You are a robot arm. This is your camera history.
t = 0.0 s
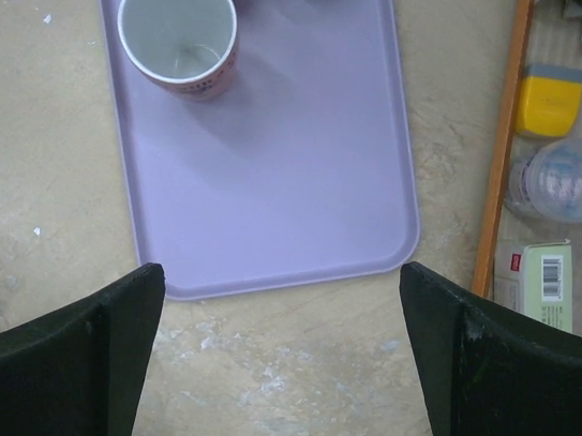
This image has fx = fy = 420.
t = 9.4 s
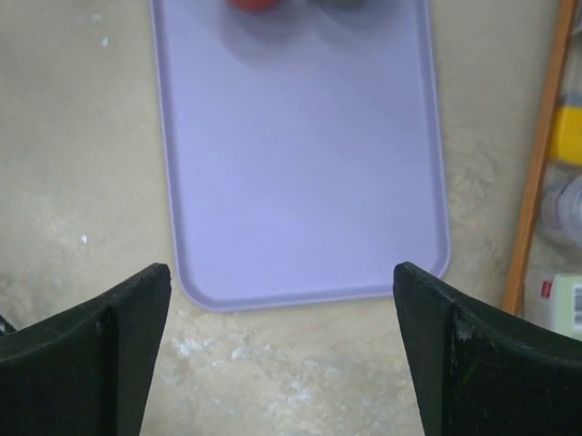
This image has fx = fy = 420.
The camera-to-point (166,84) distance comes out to fourteen inches.
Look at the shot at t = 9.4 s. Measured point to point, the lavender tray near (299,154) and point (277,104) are two inches apart.
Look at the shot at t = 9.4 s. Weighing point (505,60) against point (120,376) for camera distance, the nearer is point (120,376).
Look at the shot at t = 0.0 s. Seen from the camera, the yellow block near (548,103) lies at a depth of thirteen inches.
